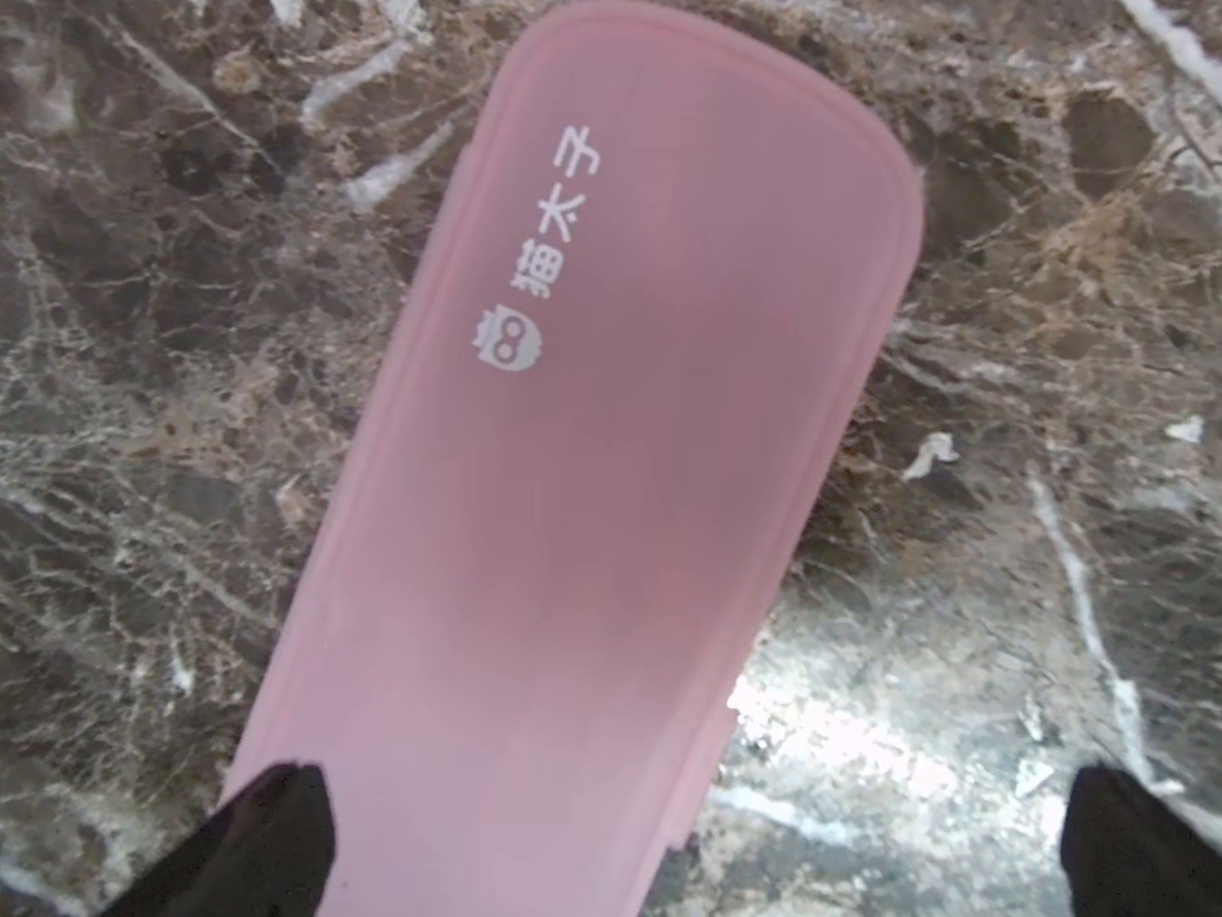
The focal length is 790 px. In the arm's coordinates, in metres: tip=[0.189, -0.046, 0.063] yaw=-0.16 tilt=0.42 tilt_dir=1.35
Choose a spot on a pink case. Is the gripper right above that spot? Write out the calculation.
Pink case: at (603, 516)
Spot straight below the gripper: (687, 675)
Gap right in the image ≈ -0.013 m
Gap up in the image ≈ 0.025 m
Image right, in the arm's axes = (cos(yaw), sin(yaw)) = (cos(-0.16), sin(-0.16)) = (0.987, -0.159)
Image up, in the arm's axes = (-sin(yaw), cos(yaw)) = (0.159, 0.987)
Move = gap right · image right + gap up · image up = -0.013 · (0.987, -0.159) + 0.025 · (0.159, 0.987) = (-0.009, 0.027) m
Goal = tip + move = (0.189, -0.046) + (-0.009, 0.027) = (0.180, -0.019) m
Length of the move = √((-0.009)² + 0.027²) = 0.028 m
Lined up (within 0.02 m)? 0.028 ≥ 0.02, so no
